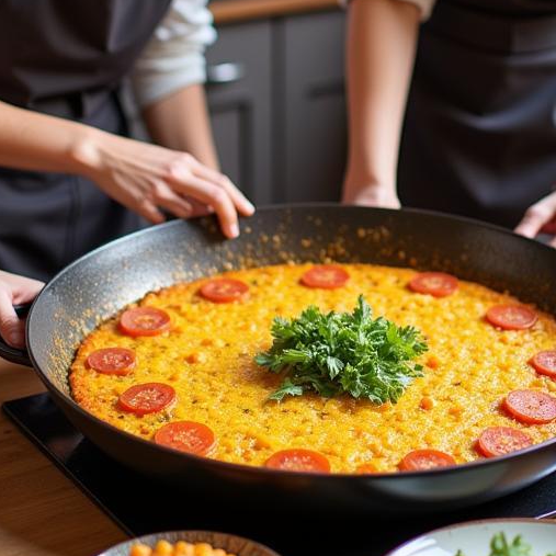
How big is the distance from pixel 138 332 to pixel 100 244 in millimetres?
619

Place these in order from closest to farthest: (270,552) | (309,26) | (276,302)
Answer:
(270,552) < (276,302) < (309,26)

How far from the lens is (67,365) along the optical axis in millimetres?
1658

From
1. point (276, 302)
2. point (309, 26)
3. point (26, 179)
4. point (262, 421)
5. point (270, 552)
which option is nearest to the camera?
point (270, 552)

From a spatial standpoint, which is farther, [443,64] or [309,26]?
[309,26]

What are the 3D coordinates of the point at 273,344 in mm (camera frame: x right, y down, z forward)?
(-6, 85, 1639)

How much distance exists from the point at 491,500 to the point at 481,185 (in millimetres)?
1281

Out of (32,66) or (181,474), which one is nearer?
(181,474)

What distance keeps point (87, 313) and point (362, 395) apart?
0.44 m

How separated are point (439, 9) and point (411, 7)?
0.74ft

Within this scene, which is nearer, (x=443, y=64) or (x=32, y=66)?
(x=32, y=66)

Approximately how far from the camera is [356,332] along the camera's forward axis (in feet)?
5.15

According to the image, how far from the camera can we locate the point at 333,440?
1479mm

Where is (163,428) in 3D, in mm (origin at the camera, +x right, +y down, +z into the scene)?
(-133, 175, 1495)

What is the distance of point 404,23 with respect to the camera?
2.32 meters

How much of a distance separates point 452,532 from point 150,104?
4.30 ft

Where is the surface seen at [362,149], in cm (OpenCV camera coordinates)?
(15, -22, 219)

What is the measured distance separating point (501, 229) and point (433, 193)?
0.80m

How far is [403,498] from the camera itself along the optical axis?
1251 mm

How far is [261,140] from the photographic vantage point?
3.72m

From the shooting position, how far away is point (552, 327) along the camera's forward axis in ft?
5.83

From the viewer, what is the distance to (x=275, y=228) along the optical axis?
197cm

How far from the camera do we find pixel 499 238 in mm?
1890
